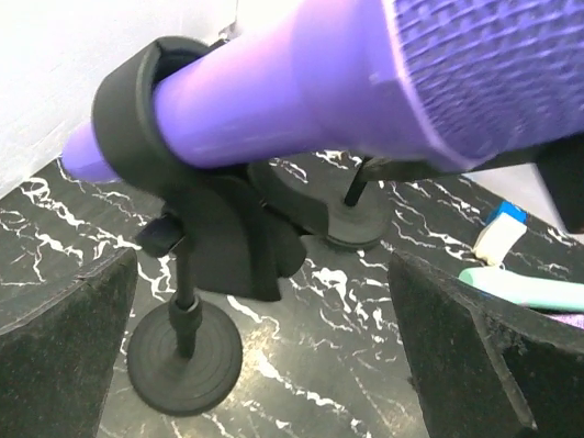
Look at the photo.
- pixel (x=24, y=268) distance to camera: 42.7 cm
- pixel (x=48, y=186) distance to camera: 48.2 cm
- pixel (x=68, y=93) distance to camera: 47.3 cm
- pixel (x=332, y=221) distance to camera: 51.7 cm
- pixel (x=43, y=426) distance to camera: 8.7 cm
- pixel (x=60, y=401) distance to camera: 9.4 cm
